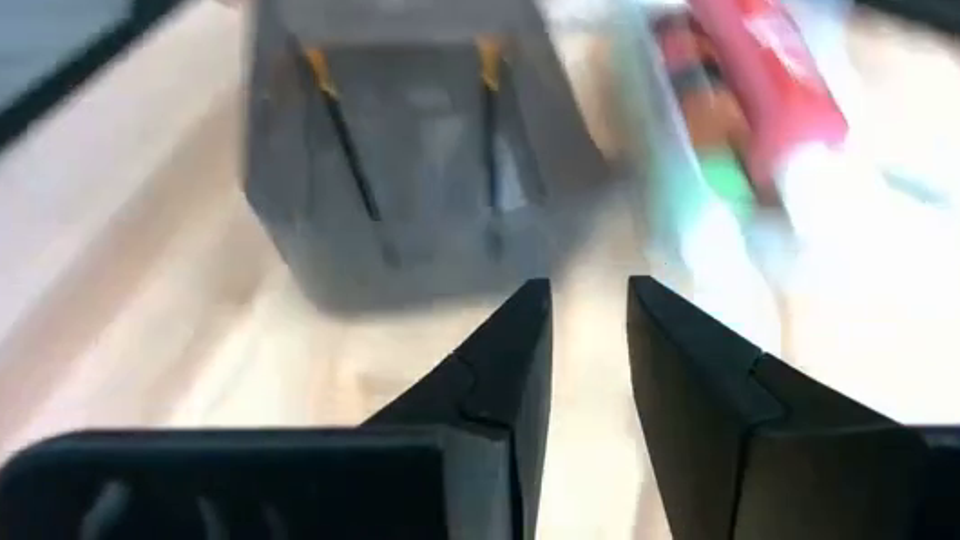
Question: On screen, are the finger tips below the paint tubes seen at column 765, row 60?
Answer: Yes

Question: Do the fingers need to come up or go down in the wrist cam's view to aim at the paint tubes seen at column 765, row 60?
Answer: Up

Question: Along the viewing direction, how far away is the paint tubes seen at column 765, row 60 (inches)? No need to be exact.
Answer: About 11 inches

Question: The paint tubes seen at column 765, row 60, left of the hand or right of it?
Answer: Right

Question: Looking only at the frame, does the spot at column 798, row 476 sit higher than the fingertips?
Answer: No

